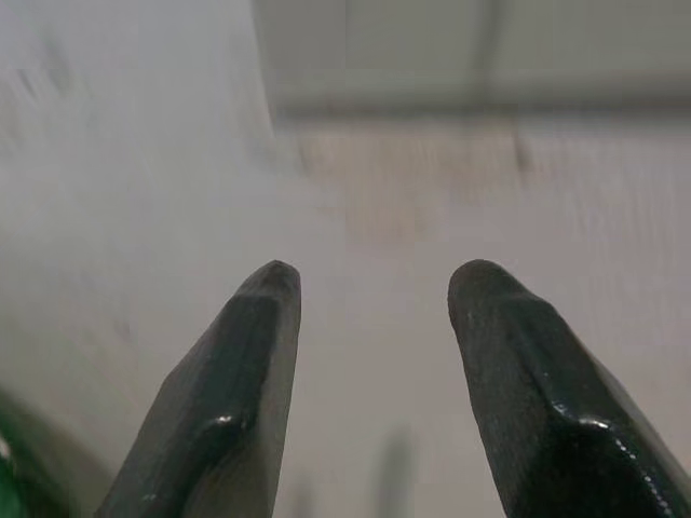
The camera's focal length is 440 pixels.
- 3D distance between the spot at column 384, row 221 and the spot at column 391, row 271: 2.2 cm
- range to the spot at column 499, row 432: 7.3 cm
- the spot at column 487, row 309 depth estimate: 7.8 cm
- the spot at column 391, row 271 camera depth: 17.6 cm
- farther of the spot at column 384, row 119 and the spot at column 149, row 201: the spot at column 149, row 201
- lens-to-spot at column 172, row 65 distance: 18.7 cm
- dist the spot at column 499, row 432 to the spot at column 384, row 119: 10.6 cm
